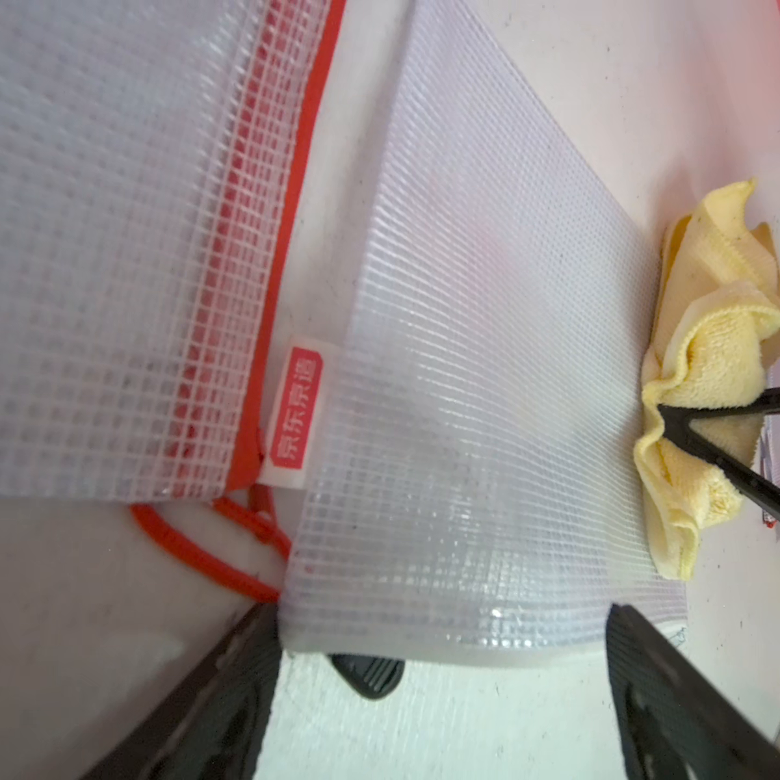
<question>How far must the jaws travel forward to reach the level of the red label at (296, 416)?</question>
<answer>23 mm.</answer>
<question>What move in the plane at right angles to the fingers makes the tool tip face the red label at (296, 416) head-on?</question>
<answer>32 mm to the left; 37 mm up.</answer>
